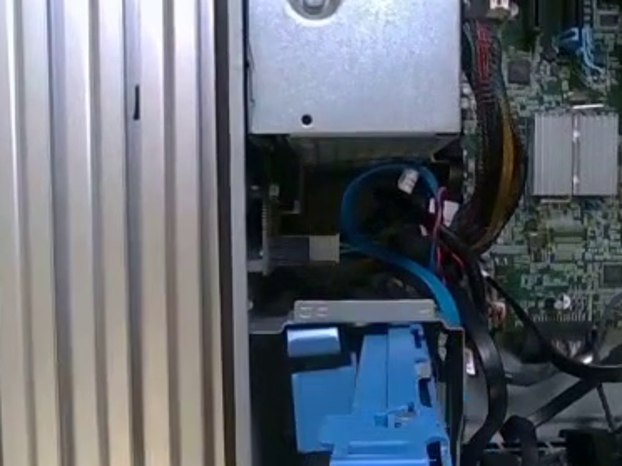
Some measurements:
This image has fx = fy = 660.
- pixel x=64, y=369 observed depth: 36.6cm
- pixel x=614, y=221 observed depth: 33.7cm
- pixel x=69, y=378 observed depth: 36.6cm
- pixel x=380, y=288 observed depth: 25.9cm
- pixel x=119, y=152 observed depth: 36.4cm
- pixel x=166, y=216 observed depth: 36.4cm
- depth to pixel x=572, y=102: 33.6cm
